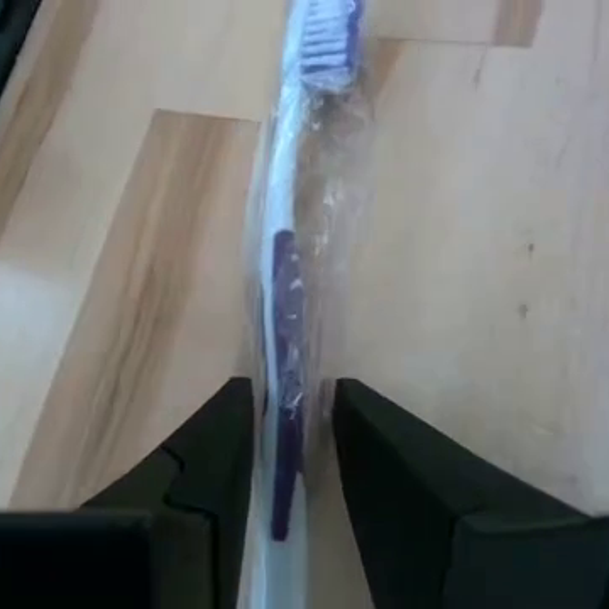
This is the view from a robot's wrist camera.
Starting from the current fingertip position, how should the arm move in the gripper frame to reach the toothbrush? No need to be exact. Reply in plain English.
Measured from the fingertips in the gripper frame, the toothbrush lies 0cm to the left, 3cm down and 1cm back.
